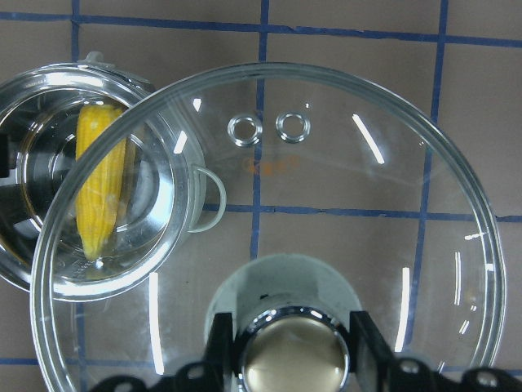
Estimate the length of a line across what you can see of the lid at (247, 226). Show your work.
Actual span ≈ 24.5 cm
Edges: (42, 229), (494, 224)
Span in the image = √((494 - 42)² + (229 - 224)²) = 452 px
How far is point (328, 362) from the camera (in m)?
0.14
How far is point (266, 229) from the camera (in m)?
0.53
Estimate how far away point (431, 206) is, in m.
0.53
